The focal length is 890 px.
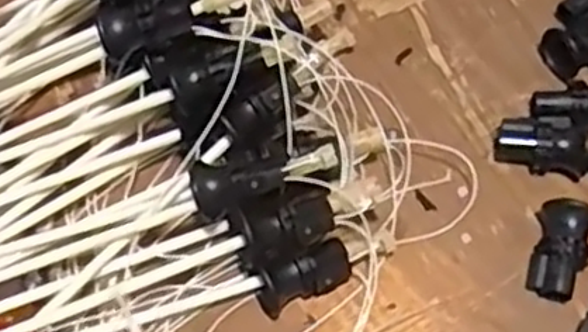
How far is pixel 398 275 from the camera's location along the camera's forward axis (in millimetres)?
450

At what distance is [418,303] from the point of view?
1.458 feet

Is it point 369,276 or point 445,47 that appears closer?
point 369,276

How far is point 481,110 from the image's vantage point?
0.493 meters

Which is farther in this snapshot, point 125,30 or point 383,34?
point 383,34

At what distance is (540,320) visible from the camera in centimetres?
44.0

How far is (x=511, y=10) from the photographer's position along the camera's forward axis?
523 mm

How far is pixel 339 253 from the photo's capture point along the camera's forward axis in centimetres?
43.9

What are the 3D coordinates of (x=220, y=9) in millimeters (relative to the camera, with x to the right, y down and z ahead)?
(-36, -76, 427)

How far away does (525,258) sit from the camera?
0.453 metres

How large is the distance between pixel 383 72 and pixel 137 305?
190 mm

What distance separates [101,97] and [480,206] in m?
0.204

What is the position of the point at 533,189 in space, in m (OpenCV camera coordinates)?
(0.128, 0.012, 0.471)

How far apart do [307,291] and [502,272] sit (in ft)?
0.334

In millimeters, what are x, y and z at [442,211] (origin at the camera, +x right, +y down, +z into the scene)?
(78, 24, 464)

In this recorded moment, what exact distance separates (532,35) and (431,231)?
140mm

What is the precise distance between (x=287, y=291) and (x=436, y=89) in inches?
5.94

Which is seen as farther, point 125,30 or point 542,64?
point 542,64

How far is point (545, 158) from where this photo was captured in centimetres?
46.0

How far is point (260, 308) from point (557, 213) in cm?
15.5

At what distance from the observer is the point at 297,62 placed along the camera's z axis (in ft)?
1.429
